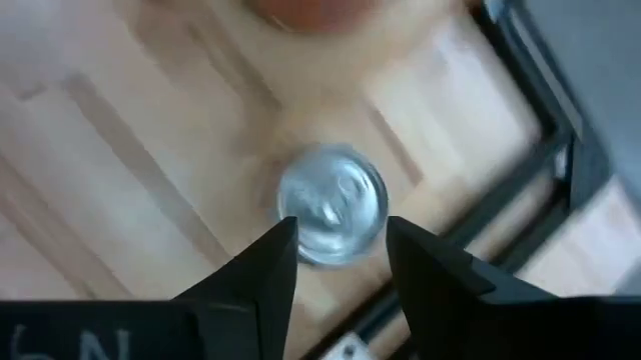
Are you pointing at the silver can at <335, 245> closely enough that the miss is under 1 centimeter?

nope

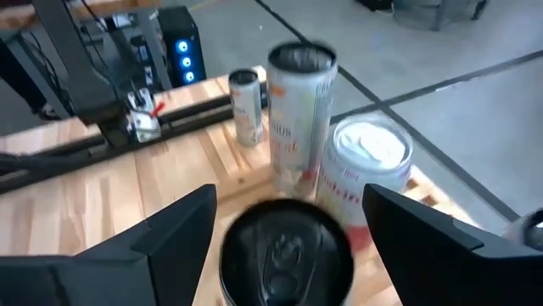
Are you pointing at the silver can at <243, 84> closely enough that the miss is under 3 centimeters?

nope

